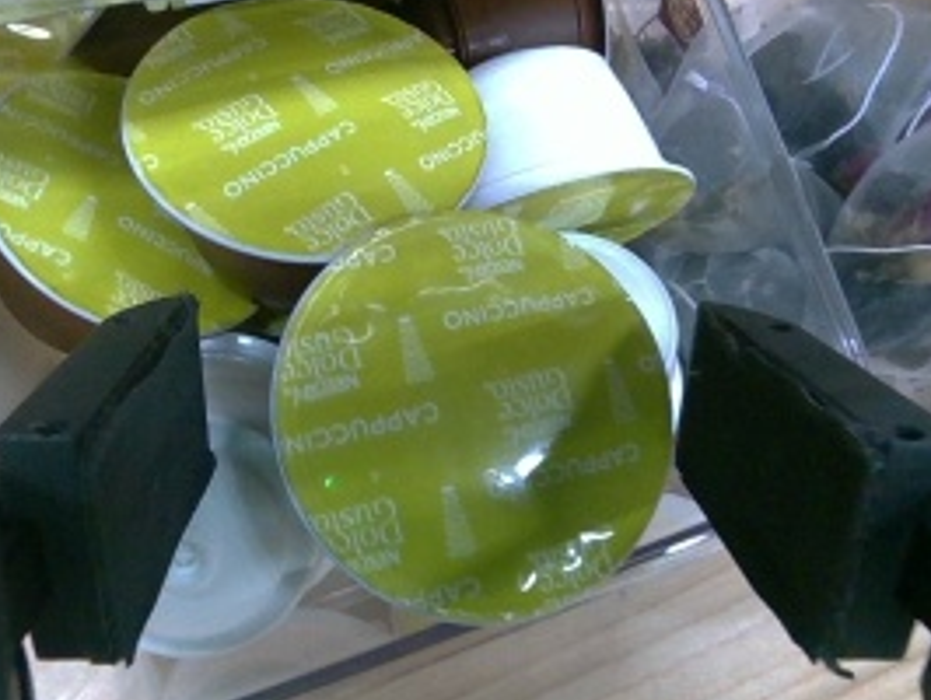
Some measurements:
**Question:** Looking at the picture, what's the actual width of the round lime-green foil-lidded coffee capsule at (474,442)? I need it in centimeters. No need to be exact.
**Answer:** 5 centimeters.

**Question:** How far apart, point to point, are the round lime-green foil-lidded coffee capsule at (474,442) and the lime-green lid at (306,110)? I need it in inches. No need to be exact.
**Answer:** 2 inches.

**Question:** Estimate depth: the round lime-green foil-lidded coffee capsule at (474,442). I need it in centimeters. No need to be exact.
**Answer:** 10 centimeters.

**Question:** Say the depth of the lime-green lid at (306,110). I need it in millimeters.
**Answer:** 110 millimeters.

